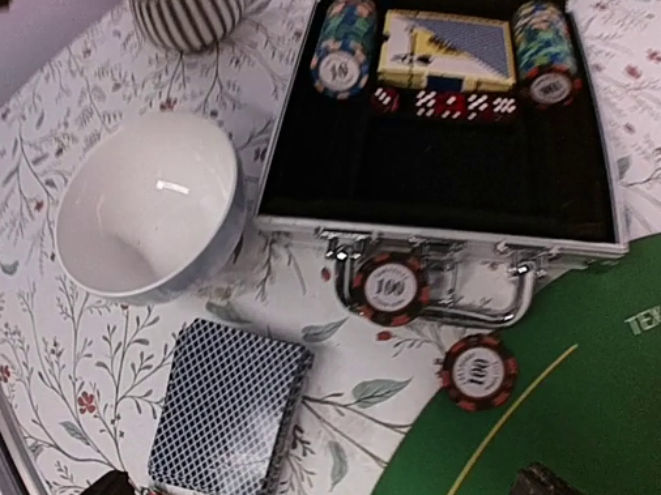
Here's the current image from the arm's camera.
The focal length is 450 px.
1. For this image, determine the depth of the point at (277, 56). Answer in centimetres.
34.1 cm
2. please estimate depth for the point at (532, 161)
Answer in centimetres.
25.1 cm
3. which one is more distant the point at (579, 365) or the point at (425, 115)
The point at (425, 115)
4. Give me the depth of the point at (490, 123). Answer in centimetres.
25.9 cm
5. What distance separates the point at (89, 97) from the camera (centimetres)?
37.3 cm
